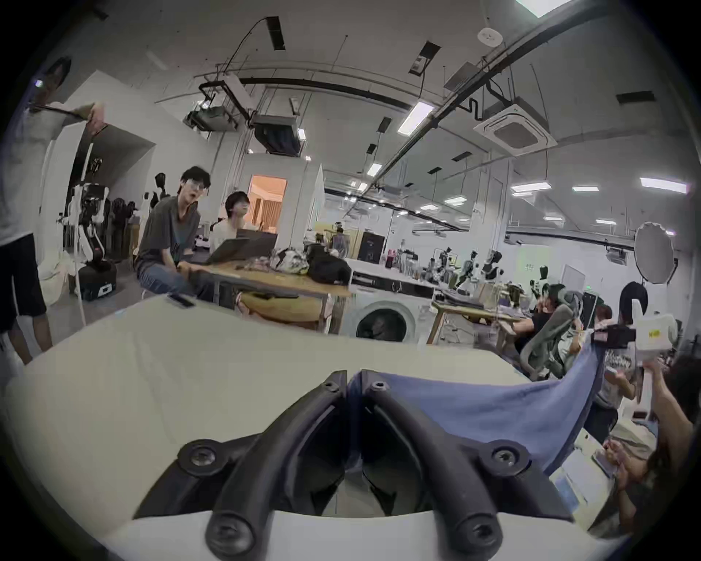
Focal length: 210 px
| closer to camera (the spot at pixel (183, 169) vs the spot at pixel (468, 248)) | the spot at pixel (183, 169) |
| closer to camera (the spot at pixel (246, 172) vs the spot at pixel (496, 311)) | the spot at pixel (496, 311) |
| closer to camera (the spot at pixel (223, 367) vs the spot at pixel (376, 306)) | the spot at pixel (223, 367) |
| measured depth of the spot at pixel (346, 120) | 5.71m |
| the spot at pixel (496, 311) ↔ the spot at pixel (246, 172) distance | 6.53m |
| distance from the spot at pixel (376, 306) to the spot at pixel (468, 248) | 6.27m |
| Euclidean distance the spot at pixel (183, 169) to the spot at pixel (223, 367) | 5.47m |
